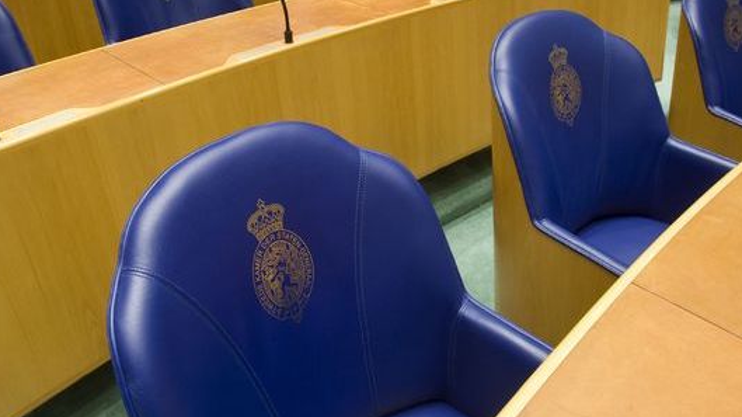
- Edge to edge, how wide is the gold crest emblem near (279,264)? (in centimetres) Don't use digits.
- nine centimetres
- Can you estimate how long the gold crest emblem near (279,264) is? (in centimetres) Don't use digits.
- nineteen centimetres
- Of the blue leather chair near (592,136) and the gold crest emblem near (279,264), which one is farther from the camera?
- the blue leather chair
